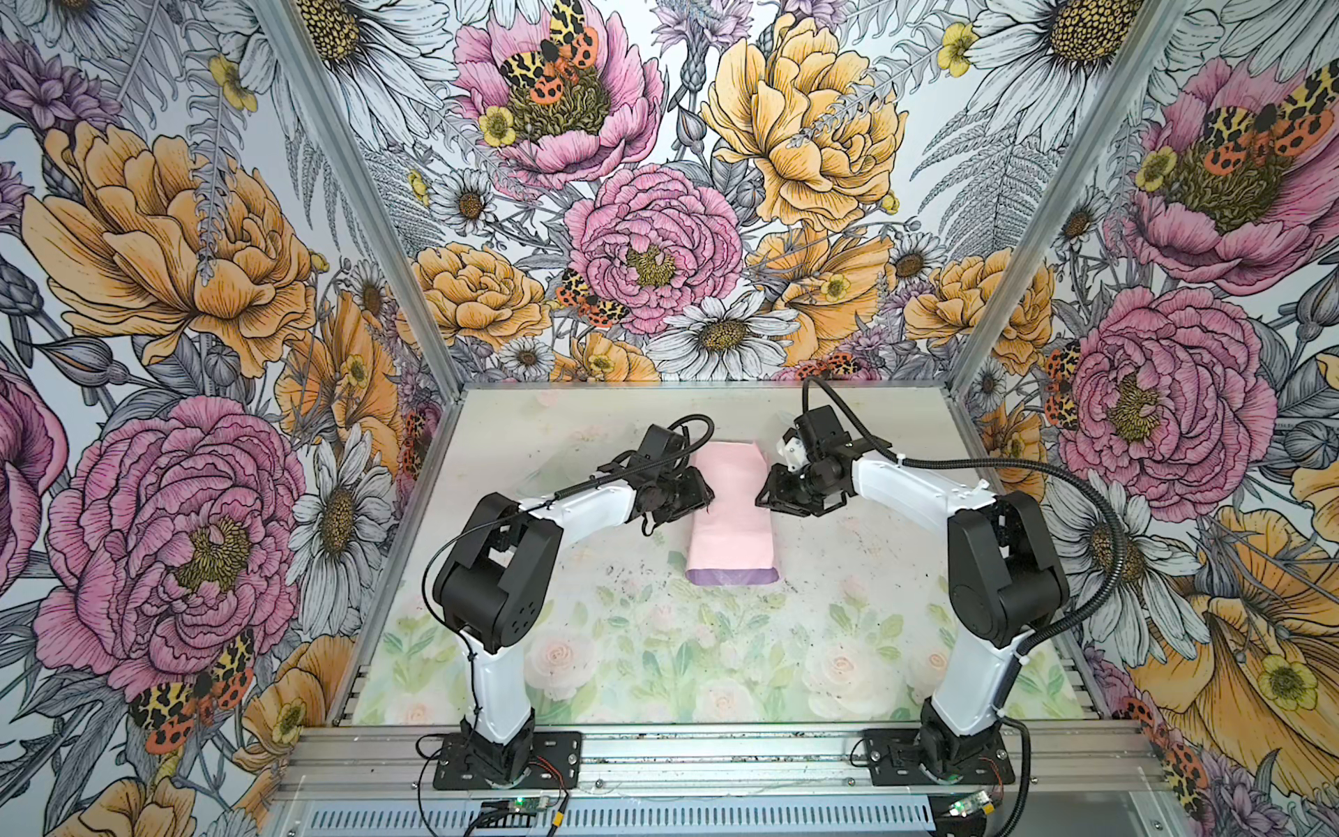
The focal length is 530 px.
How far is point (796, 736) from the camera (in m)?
0.785
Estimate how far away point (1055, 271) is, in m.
0.968
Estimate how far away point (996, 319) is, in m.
1.123
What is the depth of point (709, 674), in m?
0.832
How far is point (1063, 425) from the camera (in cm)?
94.8
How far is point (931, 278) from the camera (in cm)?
108.2
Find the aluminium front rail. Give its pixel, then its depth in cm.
(1116, 792), 74.8 cm
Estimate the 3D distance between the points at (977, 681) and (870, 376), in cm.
83.2
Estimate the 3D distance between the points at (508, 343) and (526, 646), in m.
0.664
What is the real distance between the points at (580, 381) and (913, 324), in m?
0.775
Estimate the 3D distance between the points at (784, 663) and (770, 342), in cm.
67.9
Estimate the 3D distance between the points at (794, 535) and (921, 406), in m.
0.498
